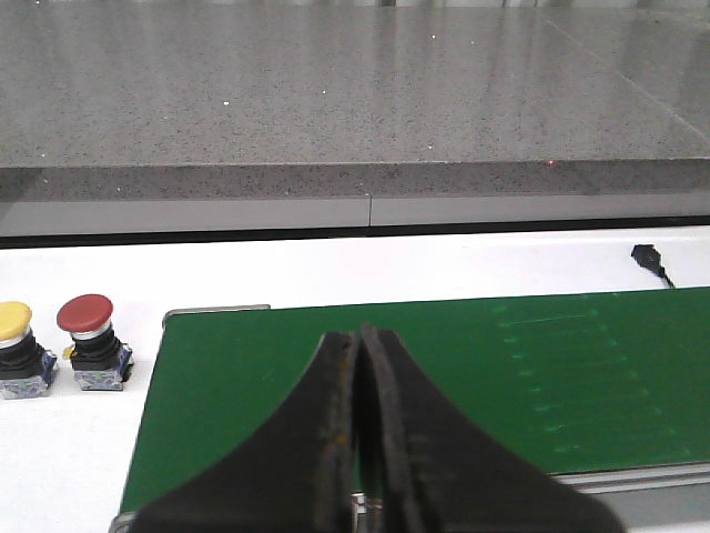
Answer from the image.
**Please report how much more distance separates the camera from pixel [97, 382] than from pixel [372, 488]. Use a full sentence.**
Along the optical axis, pixel [97, 382] lies beyond pixel [372, 488] by 33.3 centimetres.

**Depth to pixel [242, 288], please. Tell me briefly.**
The distance from the camera to pixel [242, 288] is 53.4 centimetres.

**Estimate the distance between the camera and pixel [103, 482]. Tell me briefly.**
The image puts pixel [103, 482] at a depth of 37.5 centimetres.

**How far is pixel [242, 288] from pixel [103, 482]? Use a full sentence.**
A straight line from pixel [242, 288] to pixel [103, 482] would be 20.8 centimetres long.

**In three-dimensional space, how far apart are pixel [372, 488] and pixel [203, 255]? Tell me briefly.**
Between pixel [372, 488] and pixel [203, 255], the distance is 50.4 centimetres.

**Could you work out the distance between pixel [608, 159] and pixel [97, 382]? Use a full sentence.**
Pixel [97, 382] lies at a distance from pixel [608, 159] of about 51.9 centimetres.

